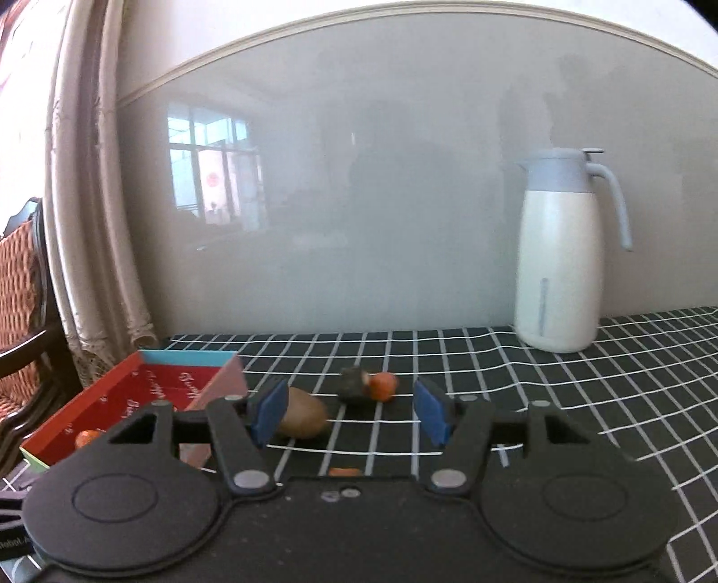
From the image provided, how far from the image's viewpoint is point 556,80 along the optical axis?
372 millimetres

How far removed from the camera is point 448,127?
0.439 metres

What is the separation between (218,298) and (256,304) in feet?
0.267

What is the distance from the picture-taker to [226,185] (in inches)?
21.04

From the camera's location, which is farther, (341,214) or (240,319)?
(240,319)

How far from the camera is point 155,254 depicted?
1.983 feet

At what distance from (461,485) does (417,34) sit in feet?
1.915

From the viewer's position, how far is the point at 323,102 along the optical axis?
0.462 m

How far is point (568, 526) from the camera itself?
3.7 cm

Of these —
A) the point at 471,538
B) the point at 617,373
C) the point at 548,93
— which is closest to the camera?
the point at 471,538

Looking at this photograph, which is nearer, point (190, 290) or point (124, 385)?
point (124, 385)

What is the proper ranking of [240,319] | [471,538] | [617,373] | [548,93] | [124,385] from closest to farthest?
1. [471,538]
2. [617,373]
3. [124,385]
4. [548,93]
5. [240,319]

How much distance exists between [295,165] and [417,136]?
198 mm

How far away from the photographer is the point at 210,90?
486 mm

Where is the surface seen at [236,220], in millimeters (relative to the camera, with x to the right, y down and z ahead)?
(-202, -147, 549)

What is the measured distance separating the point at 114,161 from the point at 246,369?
500 millimetres

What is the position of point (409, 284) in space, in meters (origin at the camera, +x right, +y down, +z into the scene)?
(0.090, -0.033, 0.522)

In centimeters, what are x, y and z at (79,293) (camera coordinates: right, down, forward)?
(-53.5, -2.3, 49.6)

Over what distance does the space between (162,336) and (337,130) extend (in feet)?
1.836

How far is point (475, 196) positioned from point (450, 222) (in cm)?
5.7

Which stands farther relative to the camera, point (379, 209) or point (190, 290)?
point (190, 290)

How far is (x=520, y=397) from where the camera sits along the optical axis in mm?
312

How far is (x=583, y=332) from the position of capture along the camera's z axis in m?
0.364
